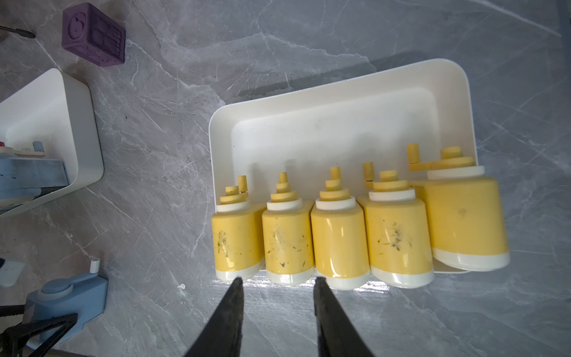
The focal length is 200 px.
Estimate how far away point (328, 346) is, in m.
0.068
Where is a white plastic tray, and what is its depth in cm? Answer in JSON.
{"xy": [351, 122], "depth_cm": 24.3}
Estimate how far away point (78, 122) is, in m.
0.330
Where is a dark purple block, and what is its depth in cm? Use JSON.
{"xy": [92, 35], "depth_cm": 30.1}
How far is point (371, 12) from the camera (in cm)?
24.2
